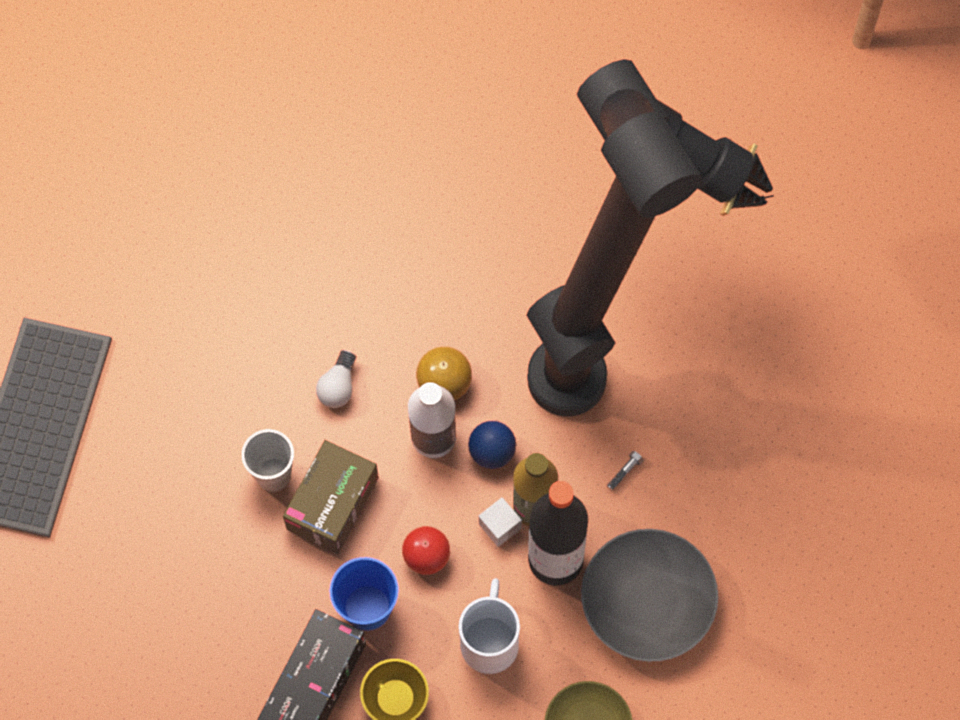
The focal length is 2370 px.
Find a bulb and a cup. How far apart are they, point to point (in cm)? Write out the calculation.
Bulb: pixel (337, 381), depth ≈ 328.4 cm
Cup: pixel (269, 459), depth ≈ 329.2 cm
Gap across the image ≈ 14.4 cm
Depth gap = 329.2 − 328.4 = 0.8 cm
Distance = √(gap across the image² + depth gap²) = √(14.4² + 0.8²) = 14.4 cm
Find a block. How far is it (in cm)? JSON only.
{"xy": [500, 522], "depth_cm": 321.9}
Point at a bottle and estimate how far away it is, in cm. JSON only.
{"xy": [532, 483], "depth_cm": 311.8}
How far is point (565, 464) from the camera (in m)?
3.292
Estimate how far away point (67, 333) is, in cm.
334.8
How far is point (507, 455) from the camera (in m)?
3.246
